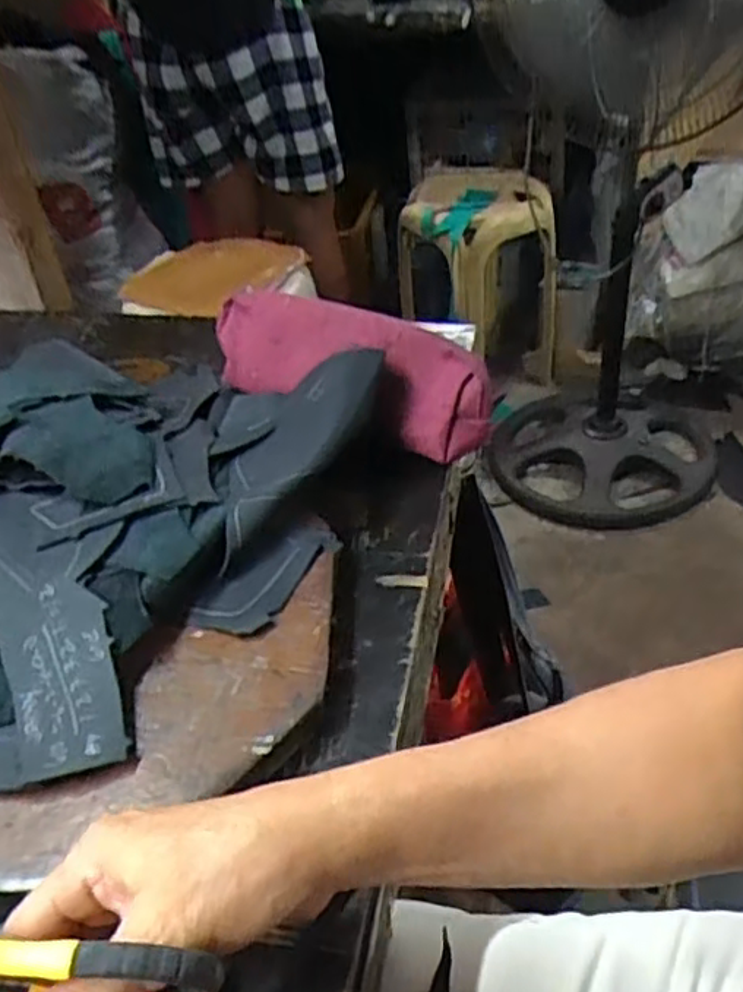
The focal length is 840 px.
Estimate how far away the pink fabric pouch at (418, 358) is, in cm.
59.9
